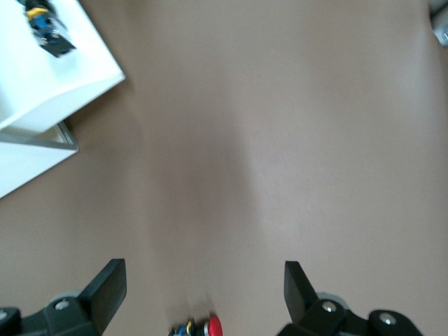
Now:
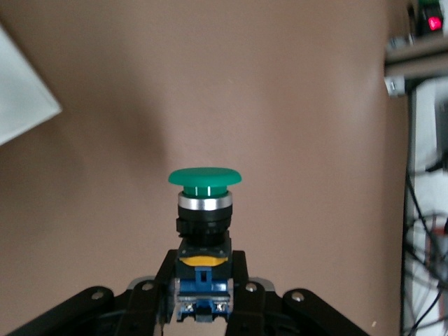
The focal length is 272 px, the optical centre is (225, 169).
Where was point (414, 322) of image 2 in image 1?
out of view
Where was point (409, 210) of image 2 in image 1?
out of view
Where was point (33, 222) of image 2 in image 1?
[124, 165]
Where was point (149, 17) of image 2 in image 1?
[209, 10]
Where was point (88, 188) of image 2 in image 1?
[162, 140]
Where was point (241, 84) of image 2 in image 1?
[284, 51]
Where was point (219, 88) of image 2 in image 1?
[264, 56]
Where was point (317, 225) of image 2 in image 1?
[374, 185]
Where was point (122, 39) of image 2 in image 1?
[190, 28]
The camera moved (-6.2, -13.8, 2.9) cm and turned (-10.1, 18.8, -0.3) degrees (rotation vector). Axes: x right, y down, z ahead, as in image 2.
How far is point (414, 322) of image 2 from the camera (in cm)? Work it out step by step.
In image 1: out of view, so can't triangulate
Depth ≈ 49.7 cm
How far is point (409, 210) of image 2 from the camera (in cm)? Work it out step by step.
In image 1: out of view, so can't triangulate
Depth ≈ 45.1 cm
